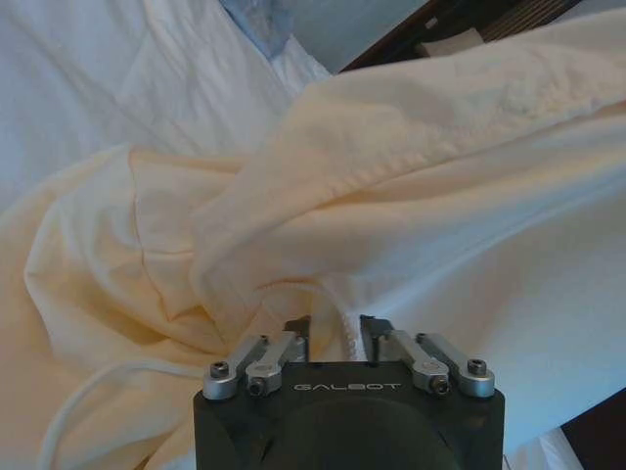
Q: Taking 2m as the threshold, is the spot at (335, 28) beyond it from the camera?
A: Yes
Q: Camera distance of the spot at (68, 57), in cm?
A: 33.6cm
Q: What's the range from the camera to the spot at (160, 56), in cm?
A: 46.5cm
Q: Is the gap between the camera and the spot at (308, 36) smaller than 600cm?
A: Yes
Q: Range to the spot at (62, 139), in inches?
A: 11.3in
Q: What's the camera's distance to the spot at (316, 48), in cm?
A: 341.0cm
